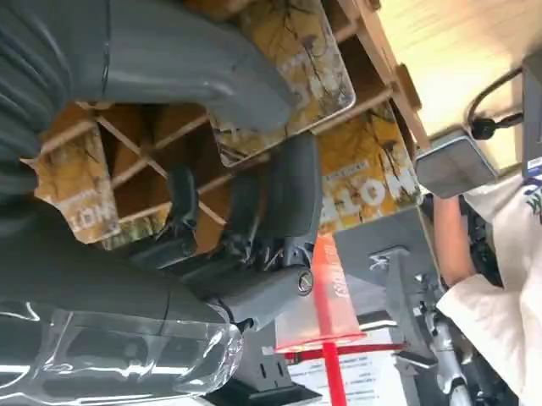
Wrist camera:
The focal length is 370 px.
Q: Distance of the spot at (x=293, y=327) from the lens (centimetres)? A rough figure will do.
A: It's roughly 33 cm from the lens.
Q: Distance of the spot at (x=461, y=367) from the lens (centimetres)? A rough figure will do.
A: It's roughly 157 cm from the lens.
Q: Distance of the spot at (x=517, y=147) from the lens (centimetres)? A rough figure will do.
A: It's roughly 43 cm from the lens.
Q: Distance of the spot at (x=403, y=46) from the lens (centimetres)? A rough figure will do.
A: It's roughly 27 cm from the lens.
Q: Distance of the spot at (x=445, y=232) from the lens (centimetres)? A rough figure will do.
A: It's roughly 83 cm from the lens.
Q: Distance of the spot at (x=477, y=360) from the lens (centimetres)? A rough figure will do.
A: It's roughly 156 cm from the lens.
